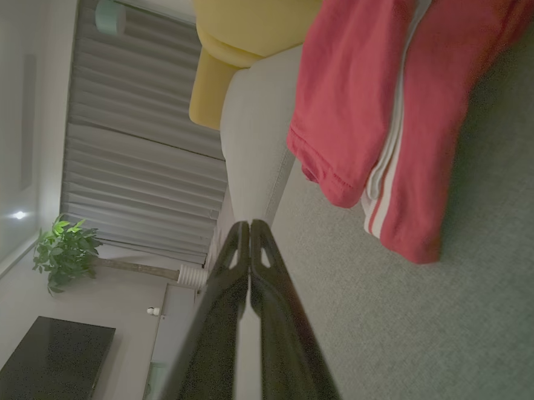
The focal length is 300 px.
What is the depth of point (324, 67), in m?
0.237
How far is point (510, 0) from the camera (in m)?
0.121
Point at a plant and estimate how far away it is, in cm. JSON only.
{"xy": [68, 243], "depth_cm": 329.4}
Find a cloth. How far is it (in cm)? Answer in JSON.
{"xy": [401, 50], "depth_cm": 14.6}
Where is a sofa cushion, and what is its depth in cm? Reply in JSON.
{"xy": [263, 157], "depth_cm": 71.3}
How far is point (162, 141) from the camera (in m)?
3.792
